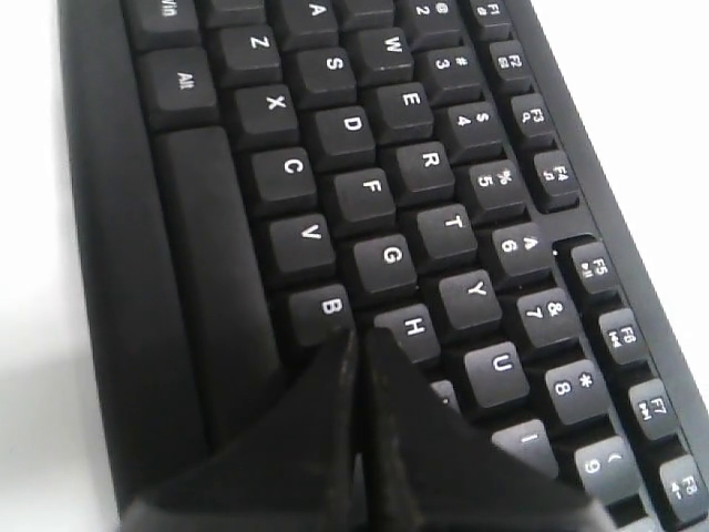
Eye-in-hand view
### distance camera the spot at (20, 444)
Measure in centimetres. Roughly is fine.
about 13 cm

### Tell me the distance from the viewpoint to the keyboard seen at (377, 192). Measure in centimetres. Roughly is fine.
about 14 cm

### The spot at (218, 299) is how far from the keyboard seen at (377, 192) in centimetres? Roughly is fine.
about 5 cm

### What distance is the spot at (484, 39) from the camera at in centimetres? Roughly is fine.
about 17 cm

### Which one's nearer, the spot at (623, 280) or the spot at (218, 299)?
the spot at (218, 299)

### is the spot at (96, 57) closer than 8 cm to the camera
no

